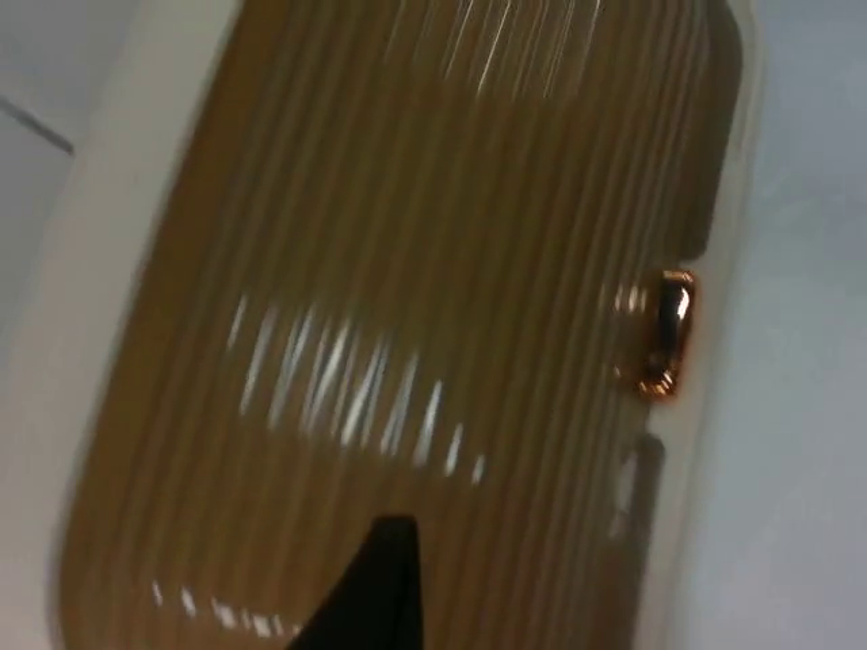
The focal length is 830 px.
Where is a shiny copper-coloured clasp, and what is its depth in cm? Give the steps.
Location: (672, 297)
Opposite edges: (657, 400), (676, 270)
Size in the image = sqrt((676 - 657)**2 + (400 - 270)**2) = 131 px
Physical size ~ 4.5 cm
Depth = focal length * physical size / size in the image = 830 * 4.5 / 131 = 28.5 cm
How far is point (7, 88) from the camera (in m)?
0.437
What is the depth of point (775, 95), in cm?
44.4
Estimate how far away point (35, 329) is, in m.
0.244
